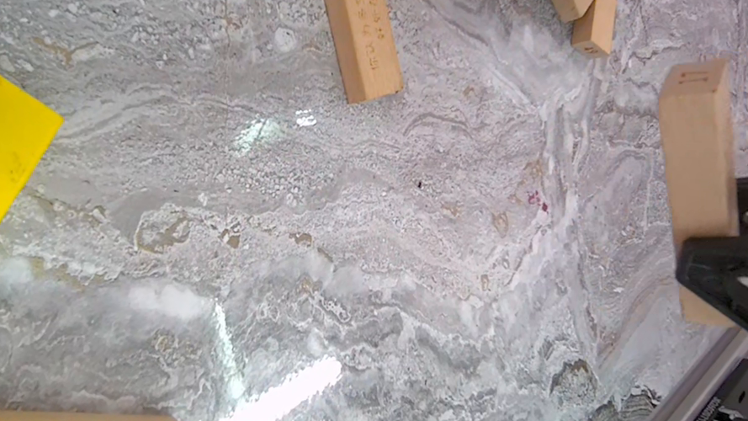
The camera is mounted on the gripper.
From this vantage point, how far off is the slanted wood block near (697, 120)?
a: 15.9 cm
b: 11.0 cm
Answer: a
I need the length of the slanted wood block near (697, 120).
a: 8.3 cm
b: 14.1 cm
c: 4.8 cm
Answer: c
